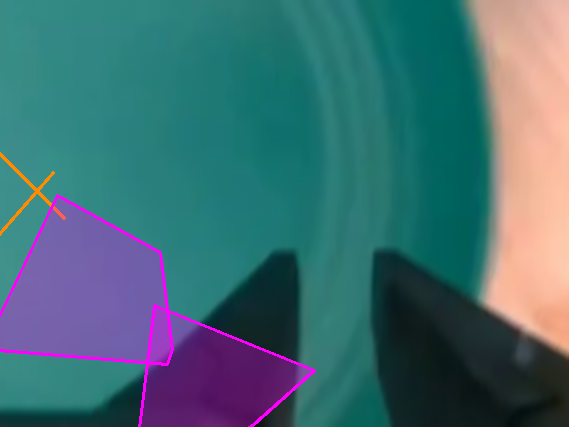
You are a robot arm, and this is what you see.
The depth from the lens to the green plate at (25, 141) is 17.0 cm.
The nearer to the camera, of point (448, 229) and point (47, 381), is point (448, 229).
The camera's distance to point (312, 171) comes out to 16.7 cm.
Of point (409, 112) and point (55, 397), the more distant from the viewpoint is point (55, 397).
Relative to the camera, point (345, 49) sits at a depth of 15.6 cm.
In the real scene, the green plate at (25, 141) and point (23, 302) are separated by 4.4 cm, point to point.
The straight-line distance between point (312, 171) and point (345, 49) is 3.1 cm.
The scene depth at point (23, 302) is 17.7 cm.
